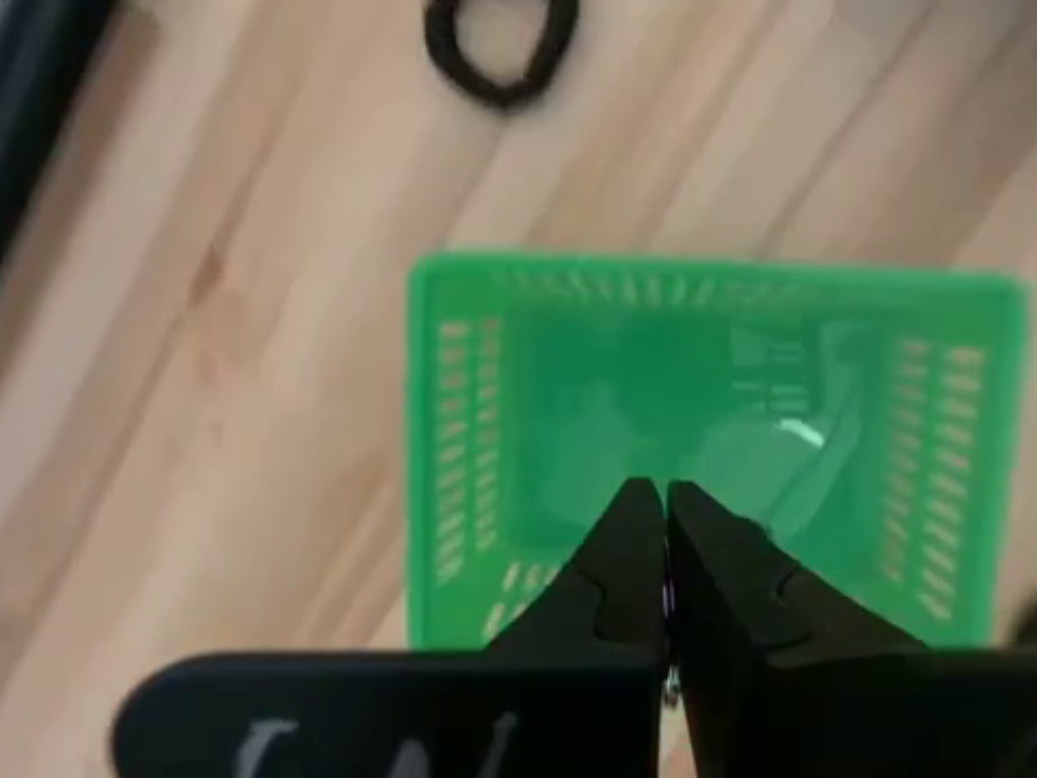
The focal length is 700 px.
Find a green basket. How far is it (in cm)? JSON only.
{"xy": [802, 385], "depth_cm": 22.2}
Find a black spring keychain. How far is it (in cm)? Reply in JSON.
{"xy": [510, 96], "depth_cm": 21.2}
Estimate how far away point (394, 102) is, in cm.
21.8
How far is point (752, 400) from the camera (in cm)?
22.2
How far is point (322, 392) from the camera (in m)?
0.235
